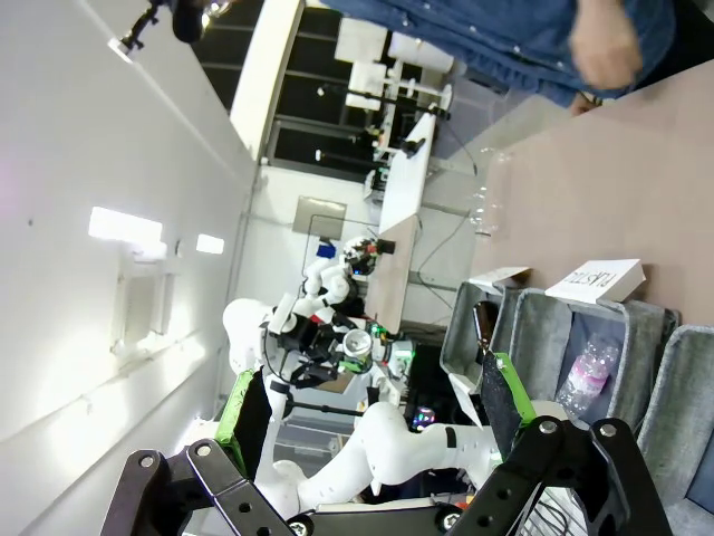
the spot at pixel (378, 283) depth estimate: 267 centimeters
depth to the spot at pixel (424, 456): 87 centimeters
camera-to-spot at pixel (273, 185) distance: 536 centimeters
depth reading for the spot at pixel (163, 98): 243 centimeters
